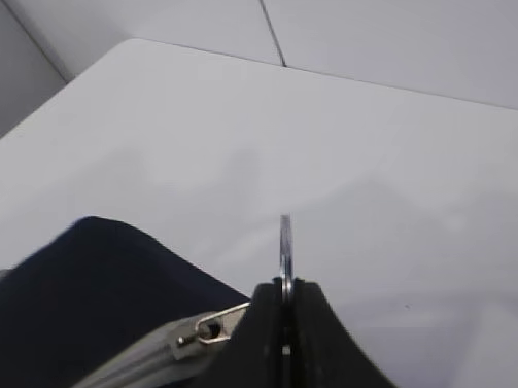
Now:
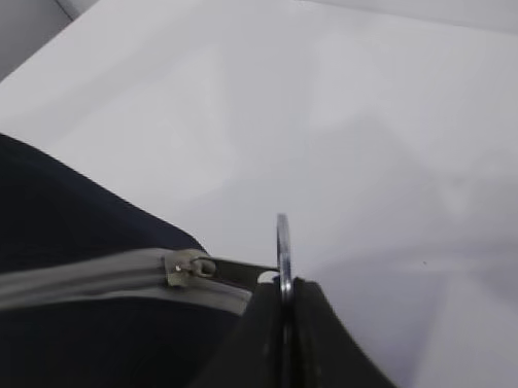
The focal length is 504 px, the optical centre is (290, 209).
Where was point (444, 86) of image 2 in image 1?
[424, 167]
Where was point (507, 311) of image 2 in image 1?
[485, 360]
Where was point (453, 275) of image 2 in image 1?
[440, 330]
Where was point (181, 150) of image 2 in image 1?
[194, 219]
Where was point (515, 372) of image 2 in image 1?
out of view
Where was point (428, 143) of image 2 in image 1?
[413, 216]
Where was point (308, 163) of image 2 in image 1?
[310, 231]
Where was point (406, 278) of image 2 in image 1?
[400, 333]
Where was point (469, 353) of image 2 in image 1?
out of view
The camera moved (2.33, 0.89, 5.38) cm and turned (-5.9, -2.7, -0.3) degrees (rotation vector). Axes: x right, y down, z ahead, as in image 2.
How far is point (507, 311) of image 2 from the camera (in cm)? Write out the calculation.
In image 1: (485, 360)
Lens distortion: small
Corrected for the turn = (485, 360) rotated by (5.9, 2.7, 0.3) degrees = (507, 308)
Disparity in y = 308 − 311 = -3 px, too small to triangulate
Depth by eye ≈ 25.7 cm
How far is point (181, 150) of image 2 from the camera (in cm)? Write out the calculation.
In image 1: (194, 219)
Lens distortion: small
Corrected for the turn = (194, 219) rotated by (5.9, 2.7, 0.3) degrees = (218, 167)
Disparity in x = 218 − 181 = 37 px
Pixels from centre = 218 − 290 = -72 px
Depth = (focal length × move right − pixels from centre × move ahead) ÷ disparity = (504 × 2.33 − (-72) × 5.38) ÷ 37 = (1174.32 − (-387.36)) ÷ 37 = 1561.68 ÷ 37 = 42.2 cm
